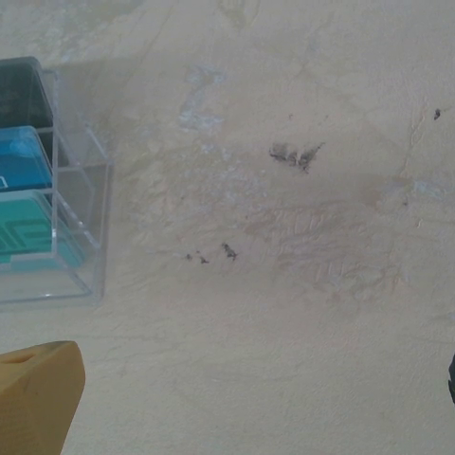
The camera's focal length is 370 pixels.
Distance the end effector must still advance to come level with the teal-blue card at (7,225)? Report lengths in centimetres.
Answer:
10.5
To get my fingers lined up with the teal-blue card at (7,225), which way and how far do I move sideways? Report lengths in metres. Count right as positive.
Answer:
-0.139
